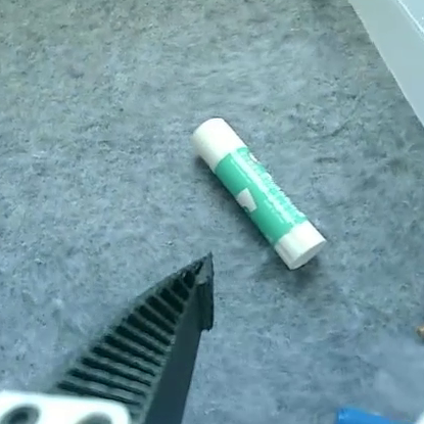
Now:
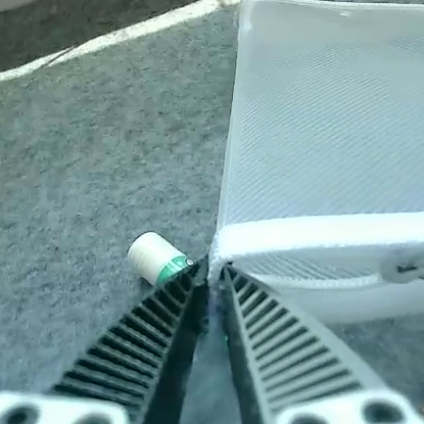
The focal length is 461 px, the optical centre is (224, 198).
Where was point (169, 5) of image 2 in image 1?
out of view
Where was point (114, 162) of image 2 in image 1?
[190, 40]
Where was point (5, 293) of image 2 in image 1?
[66, 138]
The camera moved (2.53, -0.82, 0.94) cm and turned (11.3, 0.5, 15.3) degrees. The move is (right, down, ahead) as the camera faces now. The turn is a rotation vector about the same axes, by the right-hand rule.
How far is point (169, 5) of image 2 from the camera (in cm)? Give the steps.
In image 1: out of view, so can't triangulate
Depth by eye: about 35.1 cm
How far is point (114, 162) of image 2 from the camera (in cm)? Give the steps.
In image 1: (190, 40)
Lens distortion: small
Corrected for the turn = (190, 40) rotated by (-11.3, -0.5, -15.3) degrees = (161, 149)
Parallax in x = 161 - 114 = 47 px
Pixels from centre = 161 - 224 = -63 px
Depth = (focal length * move right - pixels from centre * move ahead) / parallax = (461 * 2.53 - (-63) * 0.94) / 47 = (1166.33 - (-59.22)) / 47 = 1225.55 / 47 = 26.1 cm
